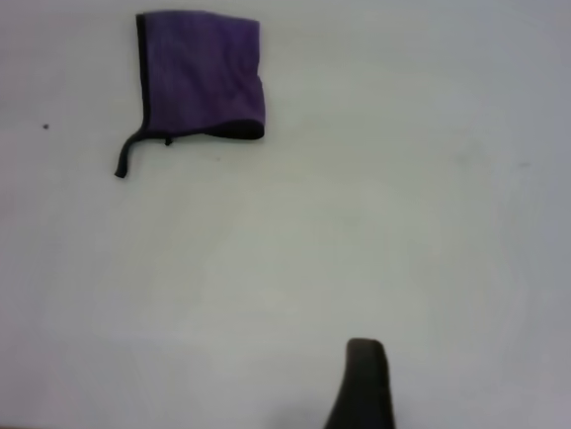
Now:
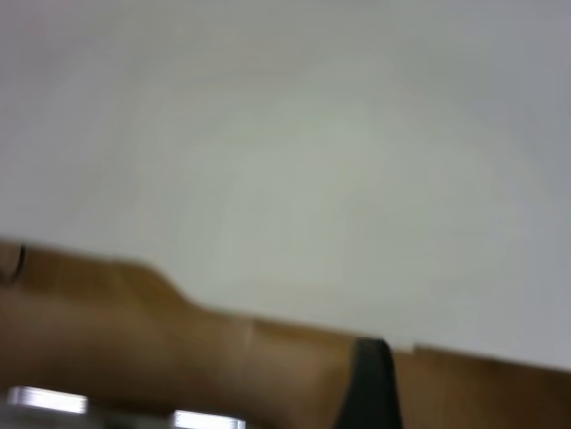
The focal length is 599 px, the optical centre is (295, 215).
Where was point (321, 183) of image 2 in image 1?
[245, 331]
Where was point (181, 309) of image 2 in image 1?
out of view
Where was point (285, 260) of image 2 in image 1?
[211, 411]
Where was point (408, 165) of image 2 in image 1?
[326, 309]
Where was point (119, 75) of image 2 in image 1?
[44, 233]
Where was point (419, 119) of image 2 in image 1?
[334, 264]
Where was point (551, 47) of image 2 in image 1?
[448, 195]
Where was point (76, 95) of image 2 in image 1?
[1, 254]
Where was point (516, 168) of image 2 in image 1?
[424, 308]
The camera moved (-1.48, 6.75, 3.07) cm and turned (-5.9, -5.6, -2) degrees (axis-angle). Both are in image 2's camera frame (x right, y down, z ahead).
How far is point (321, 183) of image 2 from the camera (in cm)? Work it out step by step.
In image 1: (245, 331)
Lens distortion: small
Without the rotation = (245, 331) rotated by (5.9, 5.6, 2) degrees = (301, 267)
Parallax in y = 267 - 183 = 84 px
Pixels from centre = 267 - 215 = 52 px
Depth = (focal length * move down - pixels from centre * move ahead) / parallax = (599 * 6.75 - 52 * 3.07) / 84 = (4043.25 - 159.64) / 84 = 3883.61 / 84 = 46.2 cm
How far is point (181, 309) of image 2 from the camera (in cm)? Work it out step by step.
In image 1: out of view, so can't triangulate
Depth by eye ~ 44.9 cm
